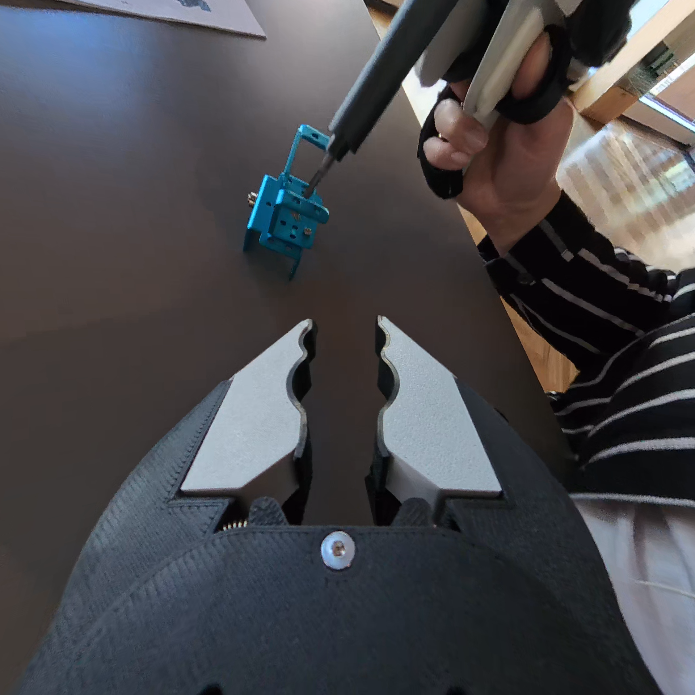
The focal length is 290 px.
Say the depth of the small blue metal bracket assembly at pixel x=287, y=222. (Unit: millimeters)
166 mm.
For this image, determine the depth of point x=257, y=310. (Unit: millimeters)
172 mm.
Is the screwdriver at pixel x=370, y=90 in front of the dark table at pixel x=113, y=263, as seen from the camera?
Yes.
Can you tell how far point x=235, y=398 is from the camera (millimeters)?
88 mm.
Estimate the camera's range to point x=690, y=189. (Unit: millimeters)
4921 mm.
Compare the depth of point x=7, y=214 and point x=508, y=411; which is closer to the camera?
Point x=7, y=214.
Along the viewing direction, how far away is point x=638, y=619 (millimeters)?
153 mm.
